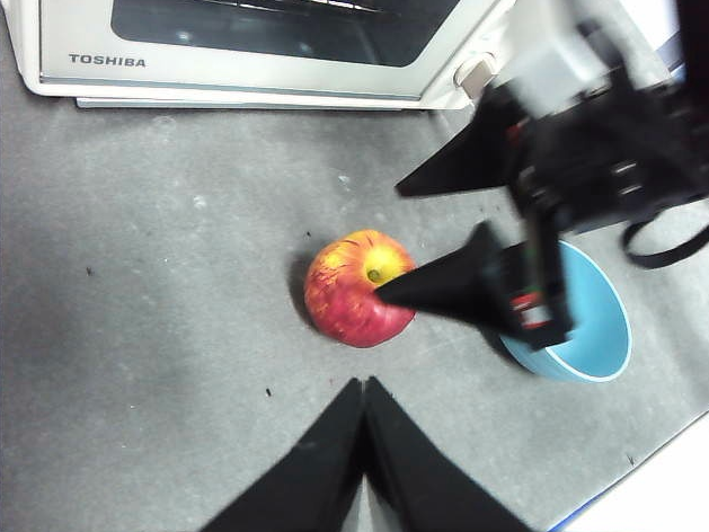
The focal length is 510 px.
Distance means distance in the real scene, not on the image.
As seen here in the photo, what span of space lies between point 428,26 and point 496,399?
29.0 centimetres

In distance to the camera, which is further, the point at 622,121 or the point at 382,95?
the point at 382,95

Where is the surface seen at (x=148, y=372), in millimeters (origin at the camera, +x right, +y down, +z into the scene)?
(-116, 60, 292)

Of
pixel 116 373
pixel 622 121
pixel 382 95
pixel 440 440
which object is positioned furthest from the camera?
pixel 382 95

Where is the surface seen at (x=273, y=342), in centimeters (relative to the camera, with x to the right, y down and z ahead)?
(-5.3, 5.0, 33.5)

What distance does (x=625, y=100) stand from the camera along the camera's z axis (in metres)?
0.218

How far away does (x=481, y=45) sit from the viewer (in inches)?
16.55

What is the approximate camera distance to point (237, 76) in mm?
359

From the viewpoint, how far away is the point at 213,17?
1.014ft

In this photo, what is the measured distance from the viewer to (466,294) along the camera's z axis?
25.7 centimetres

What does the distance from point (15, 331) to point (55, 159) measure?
0.372ft

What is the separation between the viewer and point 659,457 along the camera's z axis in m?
0.456

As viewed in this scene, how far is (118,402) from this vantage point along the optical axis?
0.278 m

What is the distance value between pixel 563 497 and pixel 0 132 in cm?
45.8

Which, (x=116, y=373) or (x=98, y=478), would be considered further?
(x=116, y=373)

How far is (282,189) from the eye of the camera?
39.6cm

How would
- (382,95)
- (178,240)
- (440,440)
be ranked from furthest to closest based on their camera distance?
(382,95) > (440,440) > (178,240)

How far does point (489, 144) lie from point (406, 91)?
18.4 centimetres

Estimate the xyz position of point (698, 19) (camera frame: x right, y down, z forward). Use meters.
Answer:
(0.130, -0.093, 0.191)

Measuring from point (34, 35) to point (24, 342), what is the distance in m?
0.161

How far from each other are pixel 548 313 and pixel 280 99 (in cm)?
26.1

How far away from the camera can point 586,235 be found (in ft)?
1.850

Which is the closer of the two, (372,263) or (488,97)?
(488,97)
